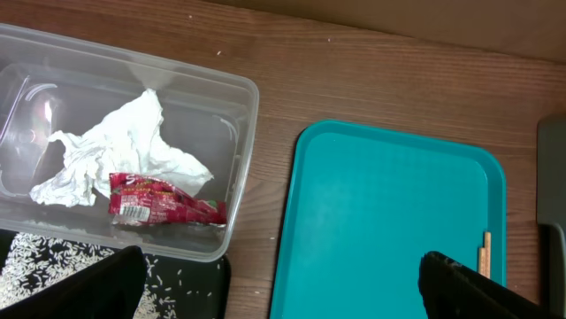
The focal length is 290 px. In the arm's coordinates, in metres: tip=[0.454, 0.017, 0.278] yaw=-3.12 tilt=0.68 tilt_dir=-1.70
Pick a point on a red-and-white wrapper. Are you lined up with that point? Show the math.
Red-and-white wrapper: pixel (148, 202)
Where the gripper would land if it went straight down: (254, 232)
Error right in the picture ≈ -0.123 m
Error up in the picture ≈ 0.034 m
Picture right, in the arm's axes = (cos(yaw), sin(yaw)) = (cos(-3.12), sin(-3.12)) = (-1.000, -0.022)
Picture up, in the arm's axes = (-sin(yaw), cos(yaw)) = (0.022, -1.000)
Move = error right × picture right + error up × picture up = -0.123 × (-1.000, -0.022) + 0.034 × (0.022, -1.000) = (0.124, -0.031) m
Goal = tip + move = (0.454, 0.017) + (0.124, -0.031) = (0.578, -0.014) m
Distance to move = √(0.124² + (-0.031)²) = 0.128 m
Lined up (within 0.02 m)? 0.128 ≥ 0.02, so no
